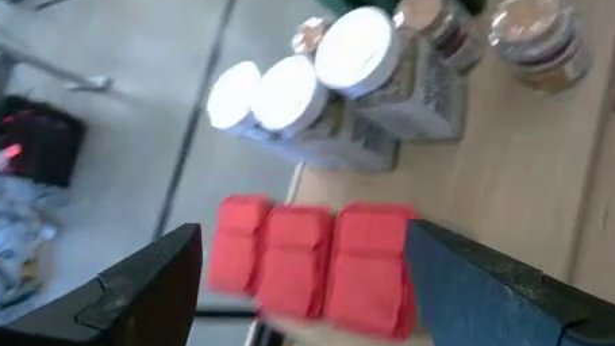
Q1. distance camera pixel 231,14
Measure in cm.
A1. 210.1

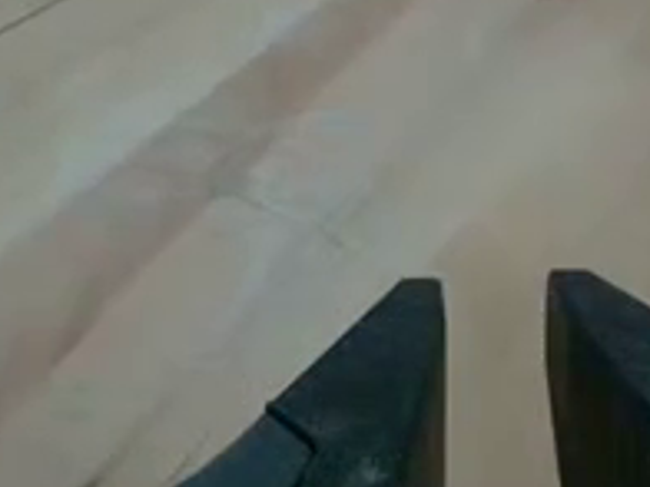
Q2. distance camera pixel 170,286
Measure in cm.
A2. 16.0

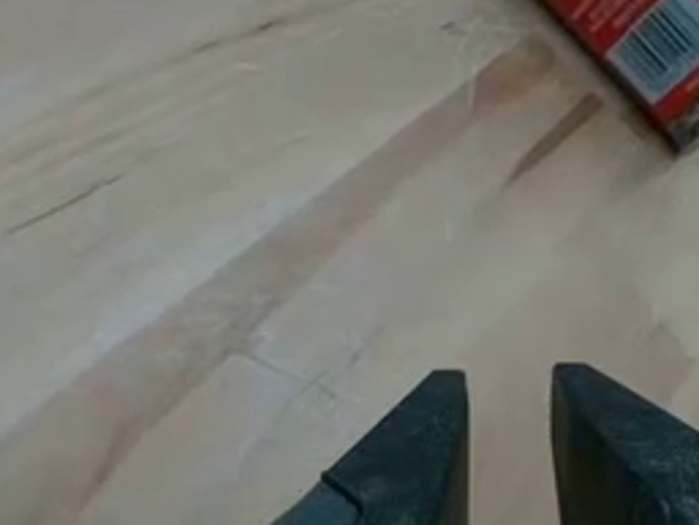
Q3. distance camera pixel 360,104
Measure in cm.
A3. 20.2

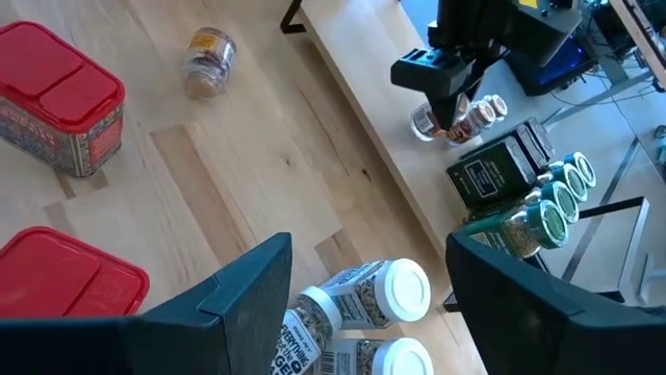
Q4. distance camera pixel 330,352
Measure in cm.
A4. 26.7

